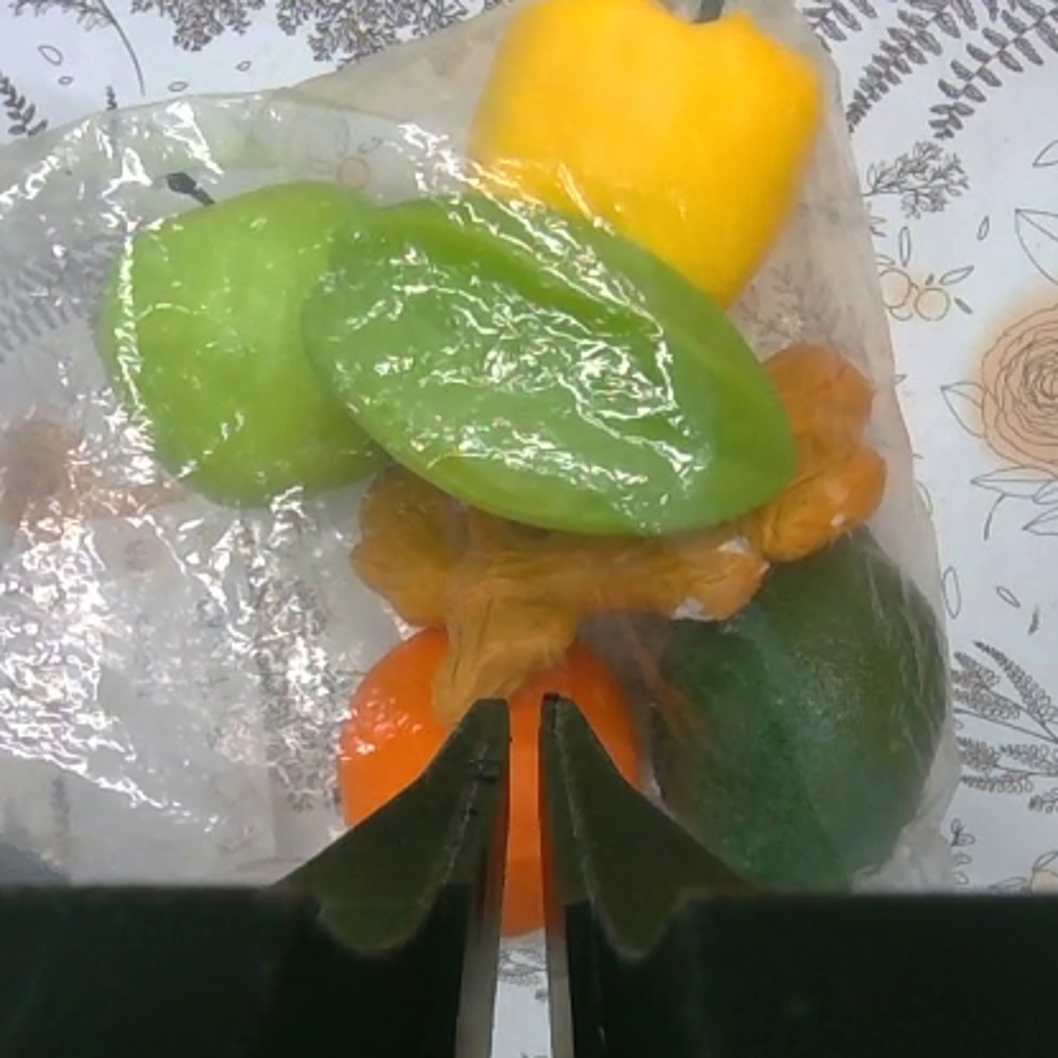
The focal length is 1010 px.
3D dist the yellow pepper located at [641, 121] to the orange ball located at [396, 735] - 136 mm
